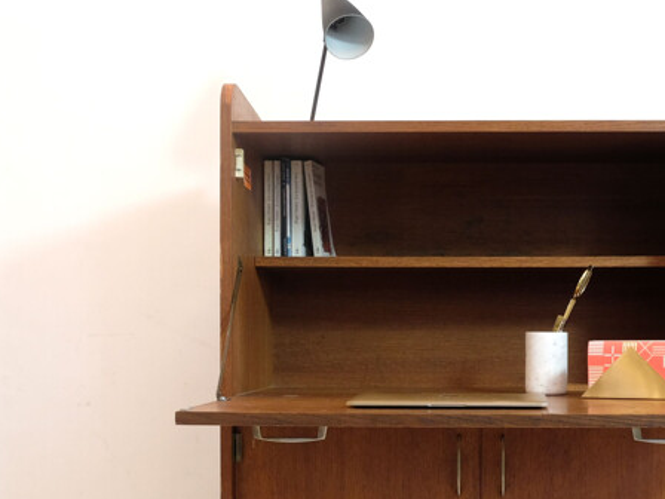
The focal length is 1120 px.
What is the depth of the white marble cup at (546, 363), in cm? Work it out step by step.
Edge pixels: (546, 331), (546, 395)
True size: about 13.8 cm
Size in the image = 395 - 331 = 64 px
Distance = focal length * true size / size in the image = 1120 * 13.8 / 64 = 241.5 cm
